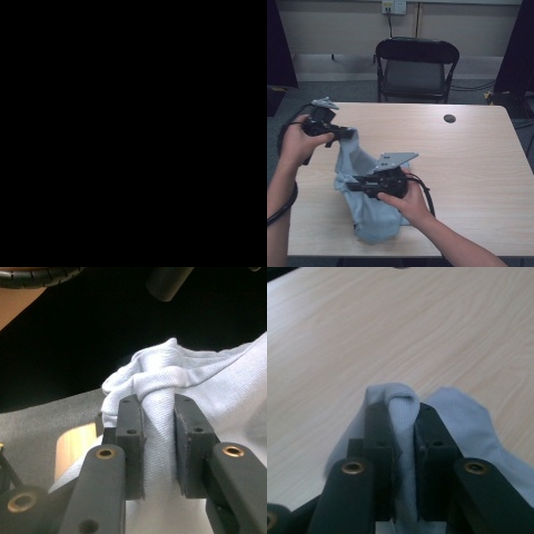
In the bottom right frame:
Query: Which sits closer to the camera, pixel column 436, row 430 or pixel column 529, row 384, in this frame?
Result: Pixel column 436, row 430
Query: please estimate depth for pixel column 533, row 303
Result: Around 49.4 centimeters
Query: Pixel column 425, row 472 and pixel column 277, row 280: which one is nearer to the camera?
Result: Pixel column 425, row 472
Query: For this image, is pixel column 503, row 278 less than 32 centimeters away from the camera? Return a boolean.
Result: False
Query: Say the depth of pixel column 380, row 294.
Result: Around 43.6 centimeters
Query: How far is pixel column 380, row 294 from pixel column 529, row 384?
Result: Around 25.6 centimeters
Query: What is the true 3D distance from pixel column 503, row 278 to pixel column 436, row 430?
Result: Around 51.2 centimeters
